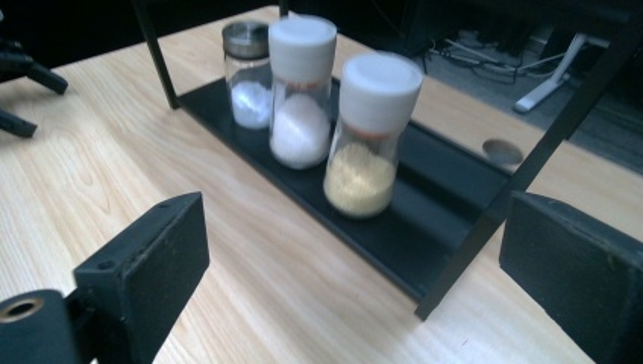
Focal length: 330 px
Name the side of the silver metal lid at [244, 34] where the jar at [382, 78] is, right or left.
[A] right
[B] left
A
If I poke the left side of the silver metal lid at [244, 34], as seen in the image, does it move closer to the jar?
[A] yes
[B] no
A
